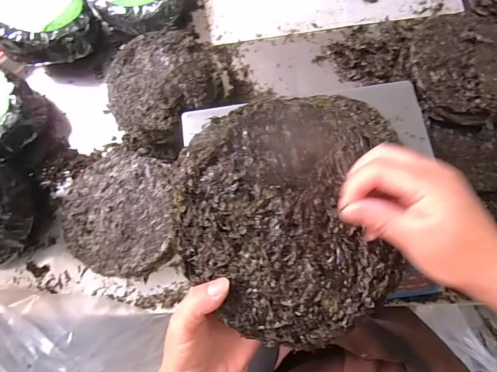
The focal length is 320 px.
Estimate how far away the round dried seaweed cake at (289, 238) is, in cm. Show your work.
Endpoints: (296, 97), (296, 349)
Real size ≈ 21.2 cm
Size in the image = 349 - 97 = 252 px
Depth = focal length · real size / size in the image = 320 · 21.2 / 252 = 26.9 cm
